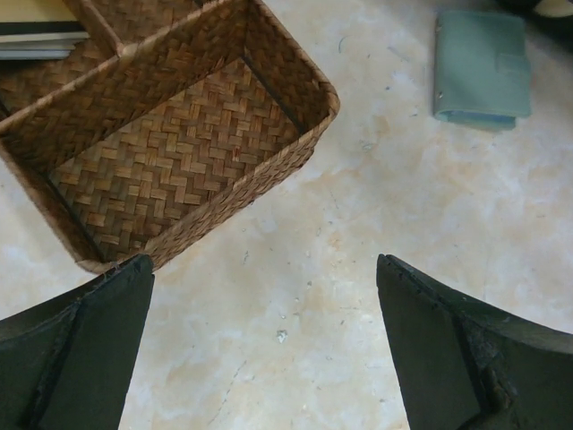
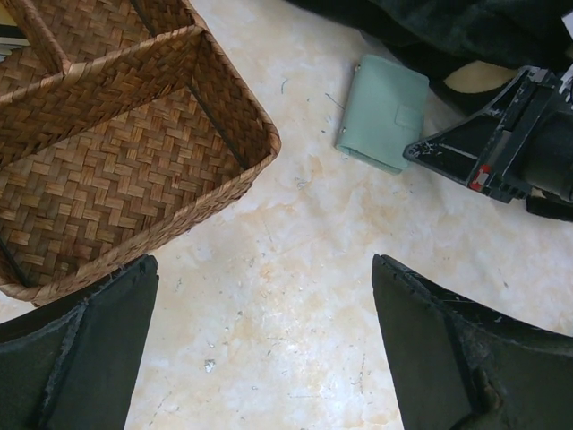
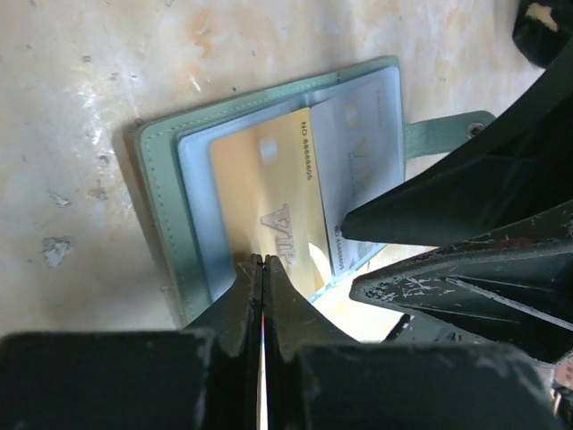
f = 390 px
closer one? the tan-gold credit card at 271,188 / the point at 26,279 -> Pretty sure it's the point at 26,279.
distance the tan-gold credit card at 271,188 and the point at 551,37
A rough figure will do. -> The distance is about 34 cm.
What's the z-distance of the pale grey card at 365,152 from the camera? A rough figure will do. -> It's 19 cm away.
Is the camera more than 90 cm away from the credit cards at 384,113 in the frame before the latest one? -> no
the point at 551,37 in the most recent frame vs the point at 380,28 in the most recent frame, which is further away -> The point at 551,37 in the most recent frame.
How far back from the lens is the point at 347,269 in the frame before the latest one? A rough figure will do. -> Estimated at 35 cm.
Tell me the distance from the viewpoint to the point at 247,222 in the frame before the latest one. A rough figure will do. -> 33 cm from the camera.
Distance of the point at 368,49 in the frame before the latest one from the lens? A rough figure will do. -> 43 cm or so.
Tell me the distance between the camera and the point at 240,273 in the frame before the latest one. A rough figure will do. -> Around 31 cm.
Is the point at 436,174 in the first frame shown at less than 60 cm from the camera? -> yes
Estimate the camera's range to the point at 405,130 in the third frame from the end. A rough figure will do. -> It's 35 cm away.
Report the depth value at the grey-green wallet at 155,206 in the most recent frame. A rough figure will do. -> Approximately 12 cm.
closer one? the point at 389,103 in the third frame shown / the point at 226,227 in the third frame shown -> The point at 226,227 in the third frame shown is nearer the lens.
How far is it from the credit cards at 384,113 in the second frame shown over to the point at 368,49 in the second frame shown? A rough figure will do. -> I'd say 9 cm.
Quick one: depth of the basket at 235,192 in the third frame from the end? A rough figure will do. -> 24 cm.
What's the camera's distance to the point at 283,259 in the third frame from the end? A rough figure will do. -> That's 30 cm.
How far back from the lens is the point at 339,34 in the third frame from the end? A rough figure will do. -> Its depth is about 36 cm.
